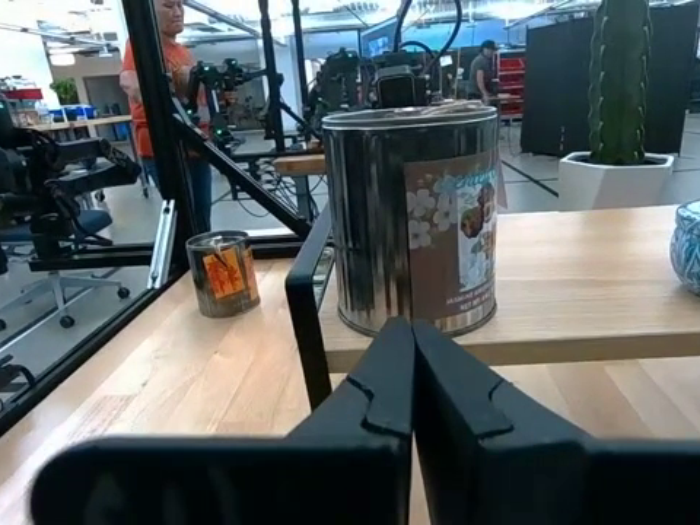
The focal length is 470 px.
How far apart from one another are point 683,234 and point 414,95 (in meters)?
0.37

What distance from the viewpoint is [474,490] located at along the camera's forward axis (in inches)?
2.40

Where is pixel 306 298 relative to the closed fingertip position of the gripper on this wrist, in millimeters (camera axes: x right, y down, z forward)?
(-32, -4, 81)

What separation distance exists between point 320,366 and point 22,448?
0.33m

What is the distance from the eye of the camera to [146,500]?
3.5 cm

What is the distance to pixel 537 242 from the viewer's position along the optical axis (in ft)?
1.00

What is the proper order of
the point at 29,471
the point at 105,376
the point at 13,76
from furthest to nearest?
the point at 13,76 → the point at 105,376 → the point at 29,471

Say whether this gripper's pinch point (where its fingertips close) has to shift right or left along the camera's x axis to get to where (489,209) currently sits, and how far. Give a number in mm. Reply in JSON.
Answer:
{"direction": "right", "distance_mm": 43}

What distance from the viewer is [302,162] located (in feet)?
6.36

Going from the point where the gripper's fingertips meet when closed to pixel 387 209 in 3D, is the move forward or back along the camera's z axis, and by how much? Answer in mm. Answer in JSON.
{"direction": "forward", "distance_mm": 75}

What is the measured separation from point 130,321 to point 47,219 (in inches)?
13.39

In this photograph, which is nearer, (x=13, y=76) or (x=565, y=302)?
(x=565, y=302)

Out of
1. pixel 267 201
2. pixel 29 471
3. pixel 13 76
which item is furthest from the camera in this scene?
pixel 13 76

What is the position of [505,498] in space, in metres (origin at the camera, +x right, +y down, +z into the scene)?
(0.017, 0.026, 0.051)

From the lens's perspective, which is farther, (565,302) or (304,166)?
(304,166)

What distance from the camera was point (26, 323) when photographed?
104.88 inches

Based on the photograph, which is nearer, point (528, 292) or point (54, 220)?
point (528, 292)

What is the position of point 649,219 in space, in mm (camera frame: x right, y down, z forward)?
(220, -32, 335)

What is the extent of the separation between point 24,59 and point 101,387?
4.70 m

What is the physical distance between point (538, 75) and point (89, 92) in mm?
4003

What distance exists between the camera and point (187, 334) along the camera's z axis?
556mm

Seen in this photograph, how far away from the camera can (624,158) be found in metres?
0.58

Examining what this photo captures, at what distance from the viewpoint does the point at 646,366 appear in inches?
16.19

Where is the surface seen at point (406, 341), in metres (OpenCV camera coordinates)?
(0.011, 0.015, 0.089)

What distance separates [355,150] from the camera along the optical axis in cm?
18.2

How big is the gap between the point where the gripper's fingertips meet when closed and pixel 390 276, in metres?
0.09

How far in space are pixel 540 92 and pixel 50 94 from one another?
13.750 ft
